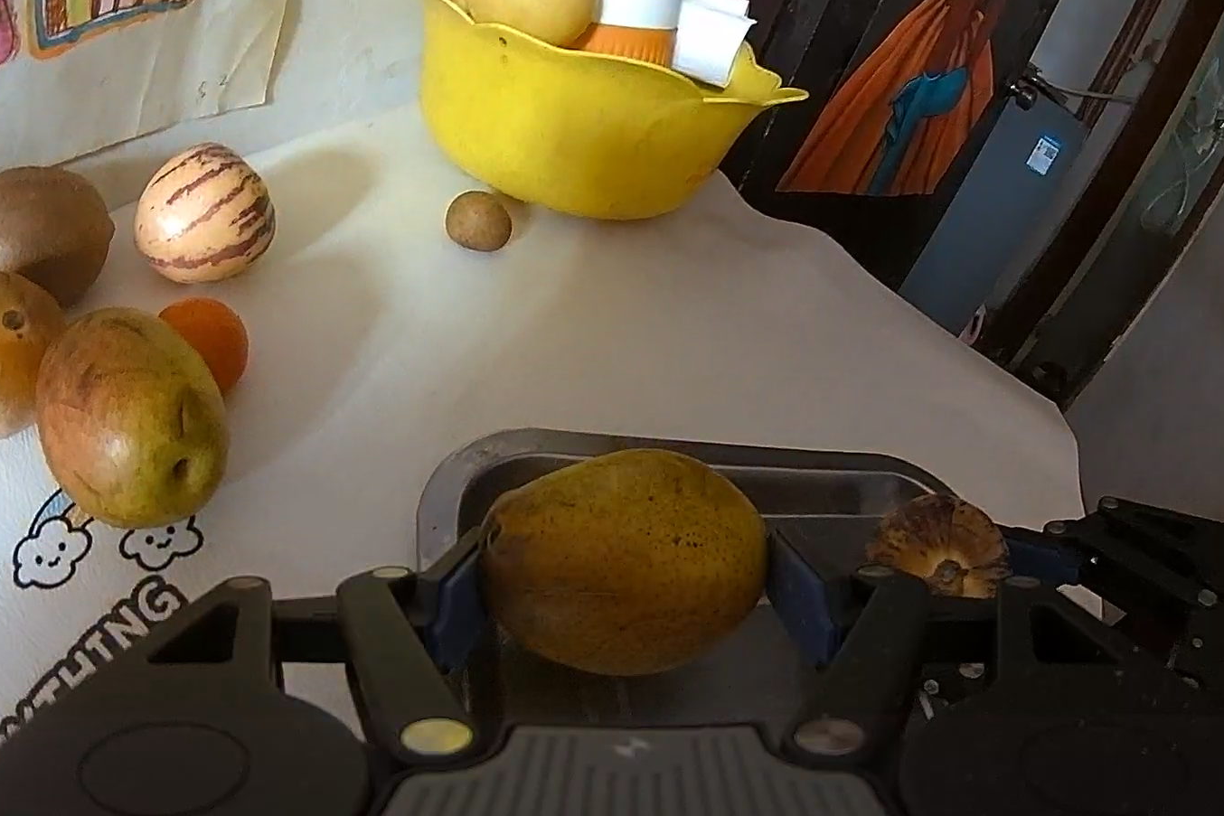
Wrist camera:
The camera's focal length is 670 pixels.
Question: Would `dist(the striped fruit at pixel (x=207, y=216)) < dist(the small round brown fruit at pixel (x=478, y=220))` evaluate to true, with dist measured from the camera?
Answer: yes

Question: A pointer held at the small round brown fruit at pixel (x=478, y=220) should indicate the striped fruit at pixel (x=207, y=216). Which way in the image does it aim horizontally, right or left?
Answer: left

Question: From the camera's view, which side of the striped fruit at pixel (x=207, y=216) faces away from the small round brown fruit at pixel (x=478, y=220), left or right, so a sideways reach there won't hit the small round brown fruit at pixel (x=478, y=220)?
Answer: left

Question: Suppose the small round brown fruit at pixel (x=478, y=220) were placed in the striped fruit at pixel (x=207, y=216)'s spot. Would it appear smaller in the camera image than it does now?
Answer: no

